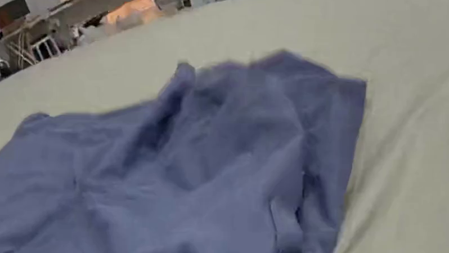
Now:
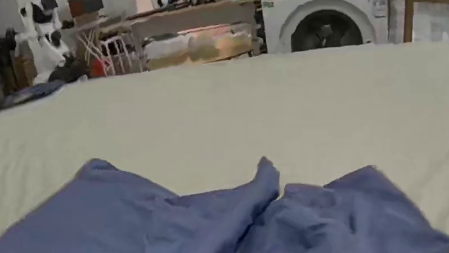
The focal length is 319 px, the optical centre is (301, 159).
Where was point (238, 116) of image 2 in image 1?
[162, 52]
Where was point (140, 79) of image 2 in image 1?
[70, 54]
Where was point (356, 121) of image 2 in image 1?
[272, 32]
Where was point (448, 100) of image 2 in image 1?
[362, 6]
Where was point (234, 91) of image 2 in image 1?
[158, 38]
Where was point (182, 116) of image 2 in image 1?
[110, 66]
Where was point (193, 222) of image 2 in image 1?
[117, 124]
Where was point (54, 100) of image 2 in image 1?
out of view
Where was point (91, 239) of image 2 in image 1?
[28, 171]
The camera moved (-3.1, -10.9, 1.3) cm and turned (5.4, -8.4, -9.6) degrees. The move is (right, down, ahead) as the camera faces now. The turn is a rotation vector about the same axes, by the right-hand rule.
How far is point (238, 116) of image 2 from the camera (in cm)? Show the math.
Match in image 1: (162, 52)
Lens distortion: too large to triangulate
Depth ≈ 61.2 cm
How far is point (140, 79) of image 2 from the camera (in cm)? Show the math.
Match in image 1: (70, 54)
Lens distortion: too large to triangulate
Depth ≈ 97.6 cm
